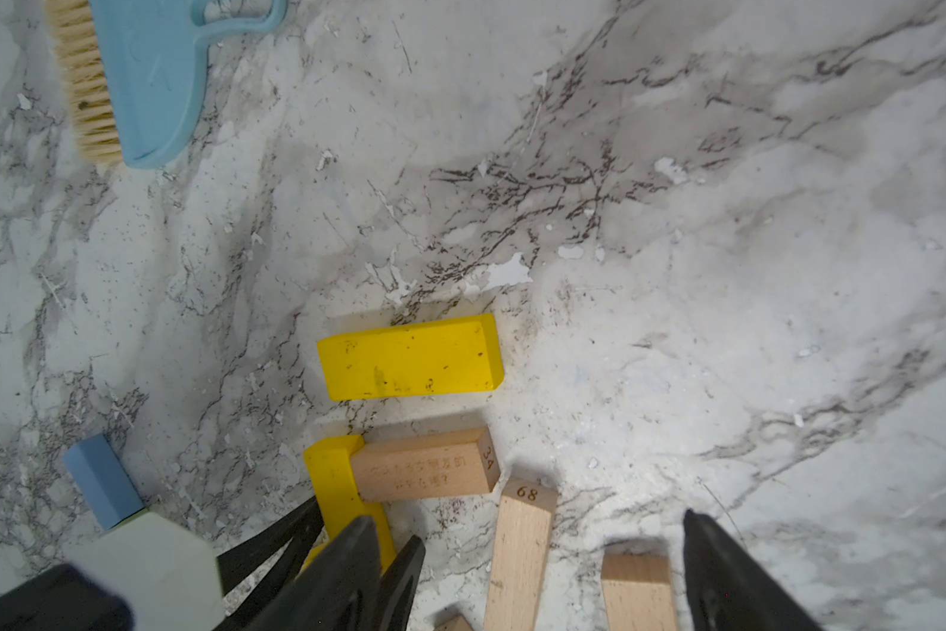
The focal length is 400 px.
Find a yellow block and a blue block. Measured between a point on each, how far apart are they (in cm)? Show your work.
Yellow block: pixel (440, 356), depth: about 17.8 cm
Blue block: pixel (94, 466), depth: about 28.2 cm
Offset across the image: about 27.8 cm
Depth offset = 28.2 - 17.8 = 10.4 cm
Distance = sqrt(offset across the image^2 + depth offset^2) = sqrt(27.8^2 + 10.4^2) = 29.7 cm
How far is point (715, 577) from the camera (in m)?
0.083
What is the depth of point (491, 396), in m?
0.192
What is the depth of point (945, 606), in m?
0.150
